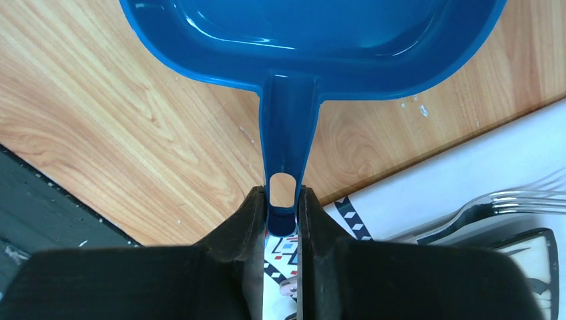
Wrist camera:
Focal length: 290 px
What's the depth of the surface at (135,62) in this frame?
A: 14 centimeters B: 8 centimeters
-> A
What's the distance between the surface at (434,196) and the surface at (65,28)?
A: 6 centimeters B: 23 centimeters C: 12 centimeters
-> B
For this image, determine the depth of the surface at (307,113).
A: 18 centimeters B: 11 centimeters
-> B
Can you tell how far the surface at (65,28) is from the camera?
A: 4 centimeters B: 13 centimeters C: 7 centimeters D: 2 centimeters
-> B
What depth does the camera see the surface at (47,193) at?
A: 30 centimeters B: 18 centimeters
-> B
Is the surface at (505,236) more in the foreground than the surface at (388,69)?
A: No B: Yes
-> A
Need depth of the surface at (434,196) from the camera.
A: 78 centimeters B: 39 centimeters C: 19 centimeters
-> C
